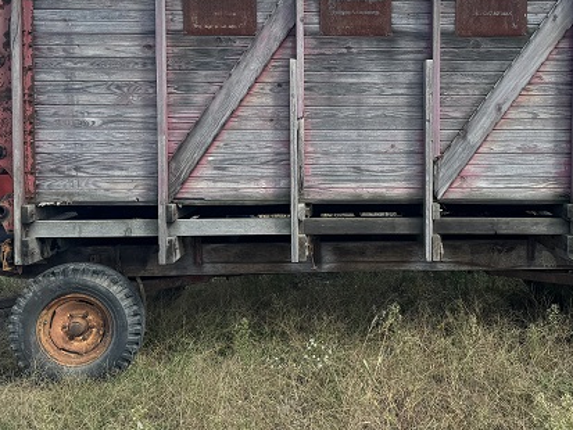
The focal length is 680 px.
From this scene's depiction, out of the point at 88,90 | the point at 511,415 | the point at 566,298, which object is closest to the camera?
the point at 511,415

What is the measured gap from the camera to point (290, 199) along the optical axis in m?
4.64

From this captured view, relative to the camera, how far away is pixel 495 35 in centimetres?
441

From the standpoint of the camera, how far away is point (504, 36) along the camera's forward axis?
14.5 feet

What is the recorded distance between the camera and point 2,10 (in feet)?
15.6

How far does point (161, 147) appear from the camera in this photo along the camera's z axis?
4.62 m

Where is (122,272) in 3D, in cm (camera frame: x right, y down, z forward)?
(-118, 41, 518)

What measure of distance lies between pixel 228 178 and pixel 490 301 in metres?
2.58

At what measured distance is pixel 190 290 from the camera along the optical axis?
6.50 m

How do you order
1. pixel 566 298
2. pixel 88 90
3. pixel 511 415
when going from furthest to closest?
pixel 566 298, pixel 88 90, pixel 511 415

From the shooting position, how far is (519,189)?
15.0 ft

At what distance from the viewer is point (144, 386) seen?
15.3 feet

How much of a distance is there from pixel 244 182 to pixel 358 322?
1.67 metres

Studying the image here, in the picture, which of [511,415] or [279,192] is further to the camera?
[279,192]

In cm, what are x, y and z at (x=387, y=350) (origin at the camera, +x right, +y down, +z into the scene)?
(74, 98, 502)

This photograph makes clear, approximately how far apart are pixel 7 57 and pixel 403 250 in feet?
9.97

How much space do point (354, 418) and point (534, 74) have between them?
2.49 m

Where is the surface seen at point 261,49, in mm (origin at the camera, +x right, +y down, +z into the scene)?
(-163, -1101, 4504)

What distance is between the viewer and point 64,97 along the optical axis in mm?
4682

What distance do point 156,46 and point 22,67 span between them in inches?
34.6

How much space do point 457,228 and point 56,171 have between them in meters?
2.74

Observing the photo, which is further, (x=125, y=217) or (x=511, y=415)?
(x=125, y=217)
